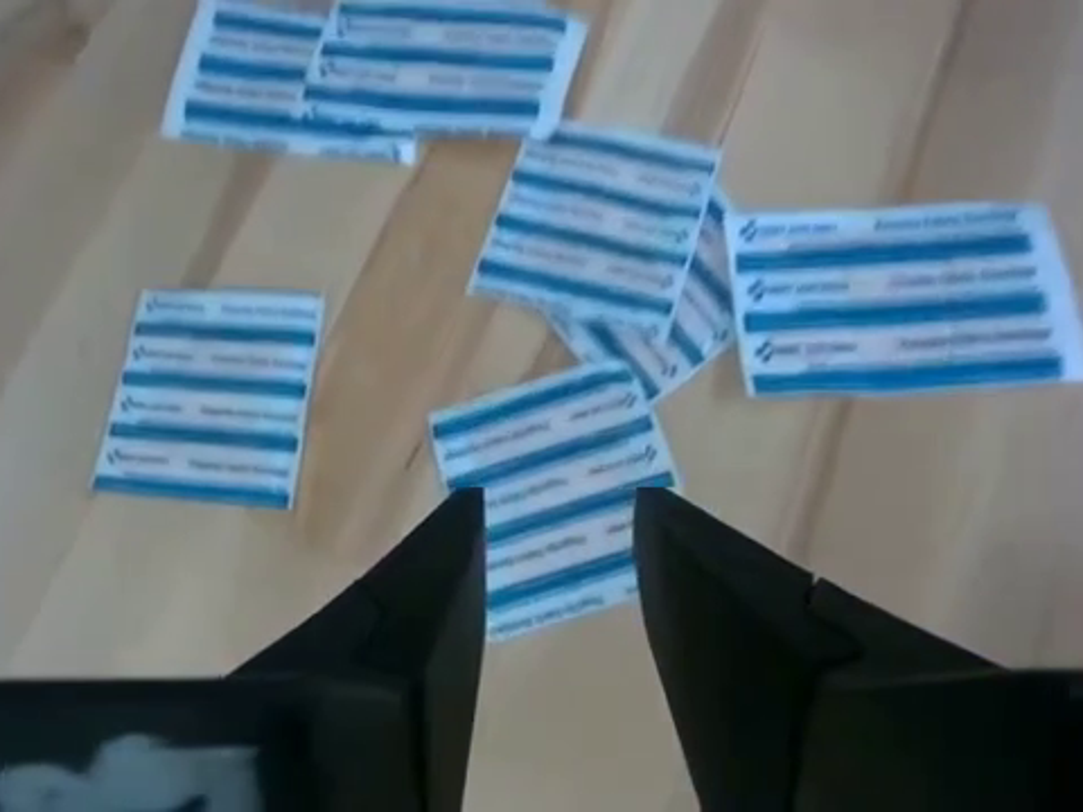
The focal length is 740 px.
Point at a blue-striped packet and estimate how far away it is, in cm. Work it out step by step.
Location: (899, 301)
Edge pixels: (739, 309), (1073, 291)
Apparent size = sqrt((1073 - 739)^2 + (309 - 291)^2) = 334 px
Actual size ≈ 8.9 cm
Depth = focal length * actual size / apparent size = 740 * 8.9 / 334 = 19.7 cm
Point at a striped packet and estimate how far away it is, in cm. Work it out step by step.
Location: (551, 443)
Edge pixels: (530, 385), (599, 606)
Apparent size = sqrt((599 - 530)^2 + (606 - 385)^2) = 232 px
Actual size ≈ 6.2 cm
Depth = focal length * actual size / apparent size = 740 * 6.2 / 232 = 19.8 cm
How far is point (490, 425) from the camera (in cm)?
20.5
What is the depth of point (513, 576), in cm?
19.3
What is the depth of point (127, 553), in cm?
20.5
